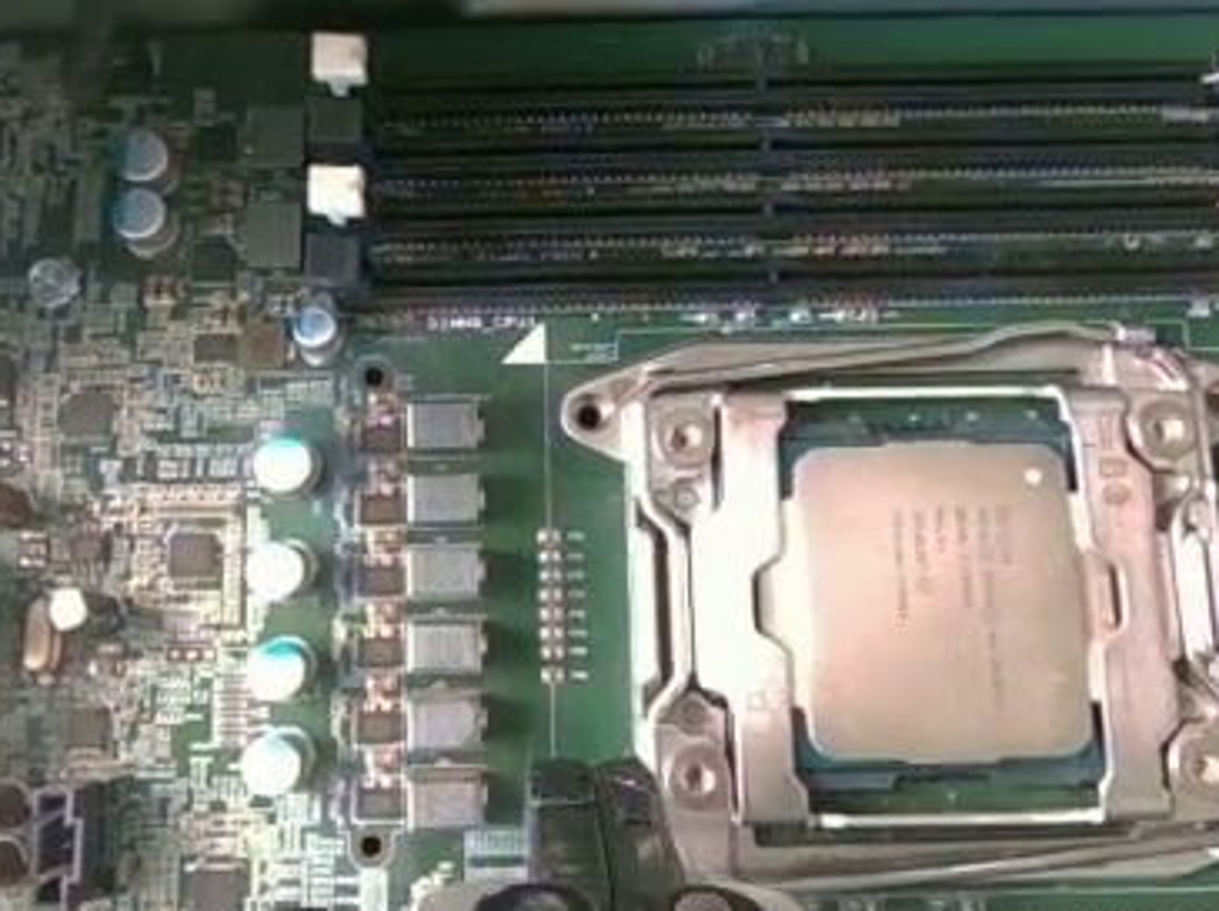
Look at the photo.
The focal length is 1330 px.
After mirroring the image top-to-bottom, is the cpu on the right or left side?
Answer:
right
Which side of the frame, right or left, holds the cpu?
Answer:
right
